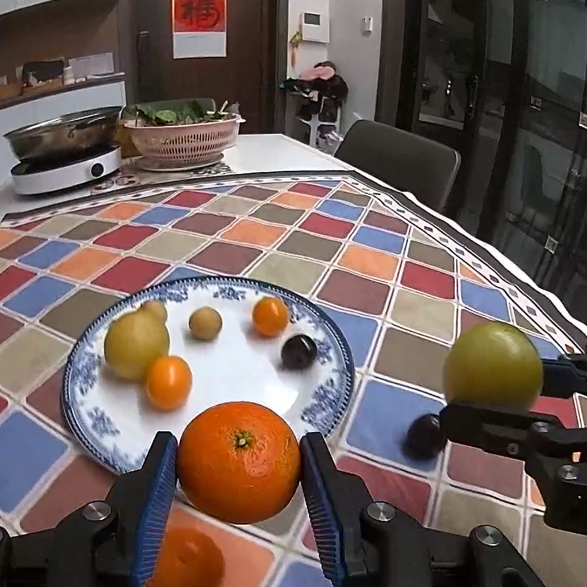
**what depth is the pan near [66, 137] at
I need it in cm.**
around 56.7 cm

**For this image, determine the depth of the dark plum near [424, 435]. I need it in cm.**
around 21.5 cm

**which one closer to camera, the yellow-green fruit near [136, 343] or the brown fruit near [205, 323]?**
the yellow-green fruit

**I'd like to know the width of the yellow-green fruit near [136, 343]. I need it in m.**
around 0.051 m

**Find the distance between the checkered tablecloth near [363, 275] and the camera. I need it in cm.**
around 39.4 cm

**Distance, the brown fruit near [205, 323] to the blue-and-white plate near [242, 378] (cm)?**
around 5.5 cm

